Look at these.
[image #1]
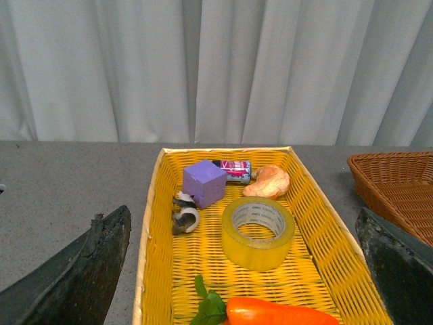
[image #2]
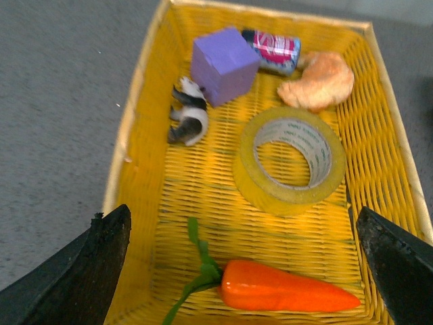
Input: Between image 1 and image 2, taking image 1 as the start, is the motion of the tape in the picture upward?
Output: yes
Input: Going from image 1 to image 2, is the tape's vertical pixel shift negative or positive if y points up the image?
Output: positive
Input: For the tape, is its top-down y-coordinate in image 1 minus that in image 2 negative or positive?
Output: positive
